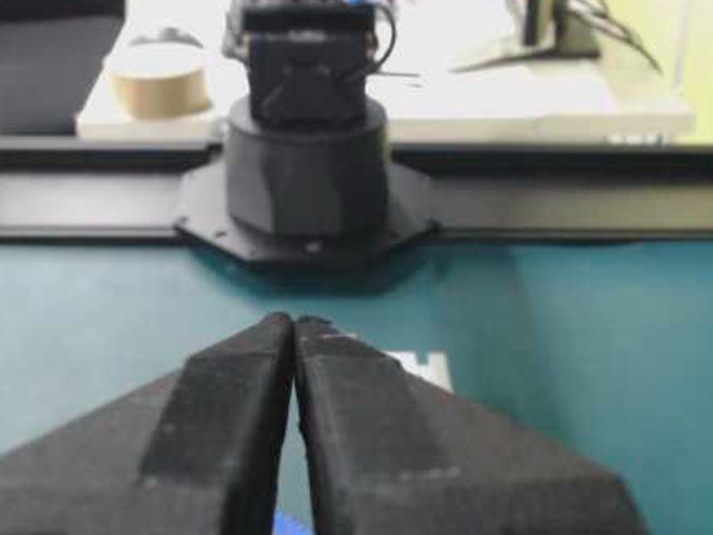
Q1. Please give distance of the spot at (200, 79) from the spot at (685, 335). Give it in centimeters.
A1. Approx. 58.1 centimeters.

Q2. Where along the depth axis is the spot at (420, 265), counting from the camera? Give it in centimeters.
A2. Approx. 72.3 centimeters.

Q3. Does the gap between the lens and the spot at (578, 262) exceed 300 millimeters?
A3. Yes.

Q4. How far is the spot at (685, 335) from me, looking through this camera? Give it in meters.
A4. Approx. 0.652 meters.

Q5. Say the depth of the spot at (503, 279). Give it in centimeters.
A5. Approx. 71.0 centimeters.

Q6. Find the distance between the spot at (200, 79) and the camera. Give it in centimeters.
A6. Approx. 106.0 centimeters.

